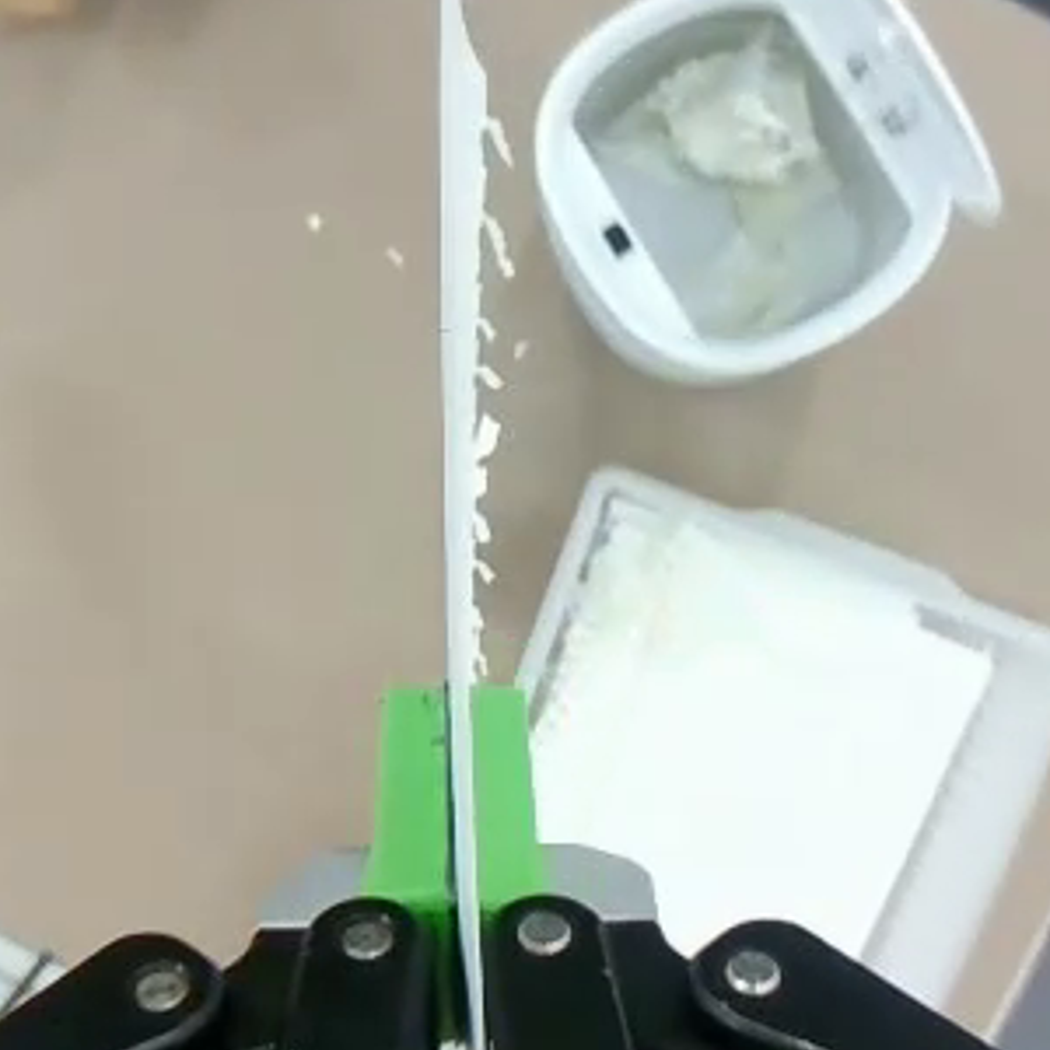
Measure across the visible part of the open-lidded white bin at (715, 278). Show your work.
Actual size ≈ 13.4 cm
Opposite edges: (637, 2), (863, 326)
Size in the image = √((863 - 637)² + (326 - 2)²) = 395 px
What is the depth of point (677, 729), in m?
0.538
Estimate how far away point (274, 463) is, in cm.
55.2
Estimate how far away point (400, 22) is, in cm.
54.6
